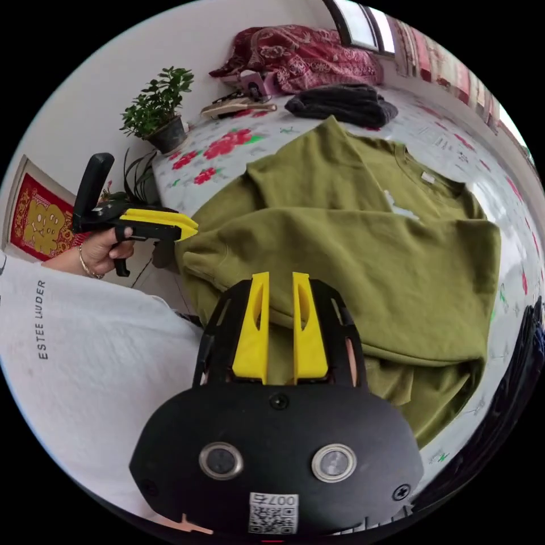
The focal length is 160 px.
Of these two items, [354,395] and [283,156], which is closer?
[354,395]

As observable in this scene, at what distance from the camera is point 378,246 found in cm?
20.7

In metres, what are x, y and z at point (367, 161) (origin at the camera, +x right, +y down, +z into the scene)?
(0.214, -0.255, 0.256)

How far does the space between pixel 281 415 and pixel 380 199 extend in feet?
1.078

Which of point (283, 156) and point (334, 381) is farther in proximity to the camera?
point (283, 156)

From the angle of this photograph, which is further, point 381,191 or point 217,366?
point 381,191

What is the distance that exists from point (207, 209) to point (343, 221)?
29.3cm

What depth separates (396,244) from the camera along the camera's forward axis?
0.201m

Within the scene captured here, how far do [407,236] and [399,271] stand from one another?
0.225ft

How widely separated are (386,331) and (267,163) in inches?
16.18

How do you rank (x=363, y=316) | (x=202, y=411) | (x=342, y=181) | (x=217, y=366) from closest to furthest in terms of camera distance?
(x=202, y=411)
(x=217, y=366)
(x=363, y=316)
(x=342, y=181)

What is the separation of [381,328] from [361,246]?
0.395ft

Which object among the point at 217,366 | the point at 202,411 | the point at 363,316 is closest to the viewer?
the point at 202,411

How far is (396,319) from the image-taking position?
166mm

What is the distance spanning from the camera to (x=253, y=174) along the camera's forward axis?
32.0 centimetres

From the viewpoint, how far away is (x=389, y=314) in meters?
0.171

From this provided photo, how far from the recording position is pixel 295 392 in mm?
46

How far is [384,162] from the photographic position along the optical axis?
25.0cm

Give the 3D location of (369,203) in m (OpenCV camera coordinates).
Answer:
(0.175, -0.130, 0.233)

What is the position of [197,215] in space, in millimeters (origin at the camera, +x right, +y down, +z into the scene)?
(-174, -146, 338)

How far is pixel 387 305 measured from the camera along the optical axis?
17.6cm

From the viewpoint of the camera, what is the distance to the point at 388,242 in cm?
20.4

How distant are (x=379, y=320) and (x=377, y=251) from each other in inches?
4.00
